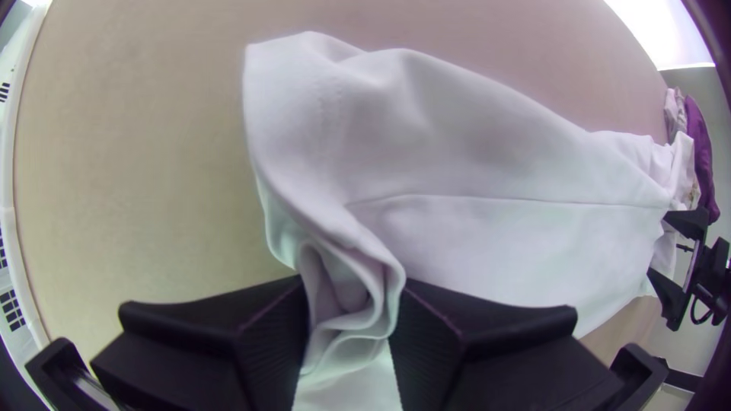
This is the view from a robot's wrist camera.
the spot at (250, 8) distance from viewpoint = 76 mm
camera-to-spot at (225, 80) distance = 82 mm
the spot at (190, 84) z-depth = 79 mm
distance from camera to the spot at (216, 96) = 82 mm
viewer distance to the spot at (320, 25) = 82 mm
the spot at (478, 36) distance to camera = 91 mm
